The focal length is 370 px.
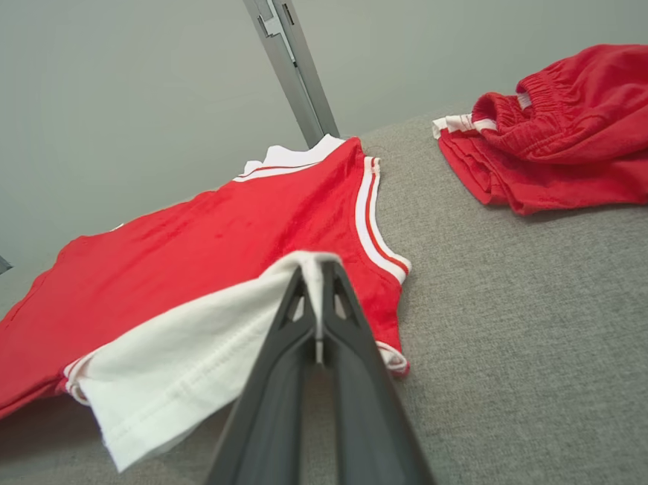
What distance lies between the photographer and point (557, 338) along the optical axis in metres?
0.165

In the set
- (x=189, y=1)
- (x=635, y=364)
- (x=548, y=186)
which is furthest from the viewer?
(x=189, y=1)

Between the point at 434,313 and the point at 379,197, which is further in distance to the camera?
the point at 379,197

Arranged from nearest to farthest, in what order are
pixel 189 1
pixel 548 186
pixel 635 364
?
pixel 635 364
pixel 548 186
pixel 189 1

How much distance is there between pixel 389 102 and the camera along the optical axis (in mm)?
664

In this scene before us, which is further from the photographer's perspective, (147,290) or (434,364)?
(147,290)

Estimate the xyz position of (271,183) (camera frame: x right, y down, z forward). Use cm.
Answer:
(-5.2, -5.8, 36.0)

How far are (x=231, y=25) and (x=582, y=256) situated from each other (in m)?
0.598

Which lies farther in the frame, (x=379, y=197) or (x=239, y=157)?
(x=239, y=157)

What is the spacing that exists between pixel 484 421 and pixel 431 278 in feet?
0.258

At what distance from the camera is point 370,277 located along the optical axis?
8.35 inches

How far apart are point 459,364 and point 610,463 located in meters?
0.061

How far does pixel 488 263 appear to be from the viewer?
0.672 ft

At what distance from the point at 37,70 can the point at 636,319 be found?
83.1 centimetres

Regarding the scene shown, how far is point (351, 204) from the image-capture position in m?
0.283

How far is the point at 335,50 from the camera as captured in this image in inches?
23.90

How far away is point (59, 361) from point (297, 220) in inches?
8.13

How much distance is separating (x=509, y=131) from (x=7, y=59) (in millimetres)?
774

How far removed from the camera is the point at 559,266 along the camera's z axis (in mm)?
189

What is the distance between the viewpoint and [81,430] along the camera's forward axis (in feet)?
0.714

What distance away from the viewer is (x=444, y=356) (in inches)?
6.90

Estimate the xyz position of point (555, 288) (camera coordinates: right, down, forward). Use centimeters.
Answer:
(11.1, 2.2, 18.1)

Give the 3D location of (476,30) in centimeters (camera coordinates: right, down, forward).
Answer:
(24.3, -33.8, 59.1)
